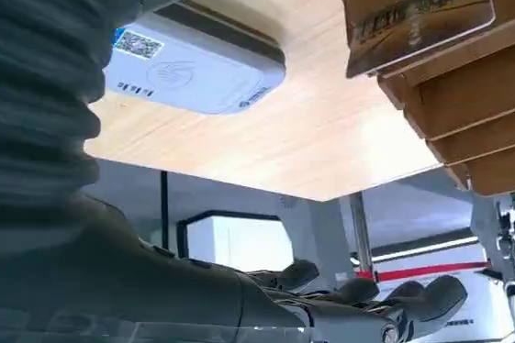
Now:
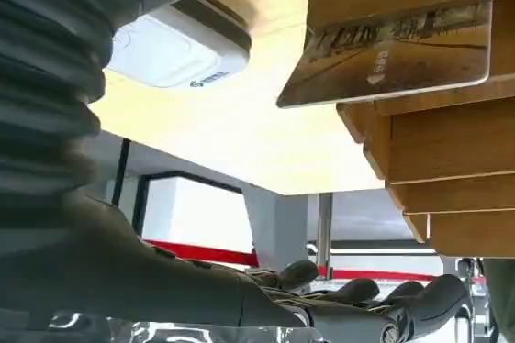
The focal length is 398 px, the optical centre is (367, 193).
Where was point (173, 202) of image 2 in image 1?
[213, 238]
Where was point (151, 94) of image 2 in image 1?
[200, 125]
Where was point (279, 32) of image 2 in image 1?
[305, 44]
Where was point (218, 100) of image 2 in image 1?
[257, 118]
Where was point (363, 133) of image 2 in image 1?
[402, 100]
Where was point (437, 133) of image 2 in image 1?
[460, 90]
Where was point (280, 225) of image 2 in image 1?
[320, 237]
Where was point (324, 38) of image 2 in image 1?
[365, 26]
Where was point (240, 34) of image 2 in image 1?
[275, 52]
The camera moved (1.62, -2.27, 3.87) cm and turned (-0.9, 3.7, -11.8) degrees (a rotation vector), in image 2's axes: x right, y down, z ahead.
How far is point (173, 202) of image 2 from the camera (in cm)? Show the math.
Match in image 1: (213, 238)
Lens distortion: small
Without the rotation = (213, 238) rotated by (0.9, -3.7, 11.8) degrees = (177, 197)
Disparity in y = 197 − 202 = -5 px, too small to triangulate
Depth by eye ≈ 339.7 cm
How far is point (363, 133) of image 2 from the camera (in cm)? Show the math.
Match in image 1: (402, 100)
Lens distortion: small
Without the rotation = (402, 100) rotated by (0.9, -3.7, 11.8) degrees = (395, 100)
Disparity in y = 100 − 133 = -33 px
Pixels from centre = 100 − 193 = -93 px
Depth = (focal length × move down − pixels from centre × move ahead) / disparity = (398 × (-2.27) − (-93) × 3.87) / (-33) = (-903.46 − (-359.91)) / (-33) = -543.55 / (-33) = 16.5 cm
